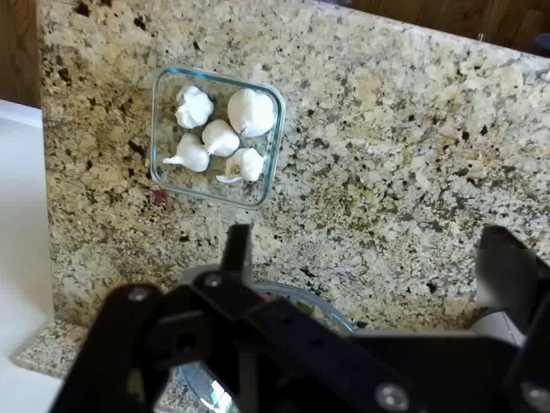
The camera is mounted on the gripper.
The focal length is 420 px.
Question: What's the depth of the surface at column 90, row 234 in this frame? Use a full sentence.
Answer: The picture puts the surface at column 90, row 234 at a depth of 71.3 cm.

Question: Length of the straight line joining the surface at column 90, row 234 and the speckled granite counter seen at column 389, row 143? Use a full sentence.
Answer: The real-world distance between the surface at column 90, row 234 and the speckled granite counter seen at column 389, row 143 is approximately 50.5 cm.

Question: Okay, the speckled granite counter seen at column 389, row 143 versus the surface at column 121, row 267: which one's closer to the camera? Use a full sentence.
Answer: Comparing the speckled granite counter seen at column 389, row 143 with the surface at column 121, row 267, the nearer to the camera is the speckled granite counter seen at column 389, row 143.

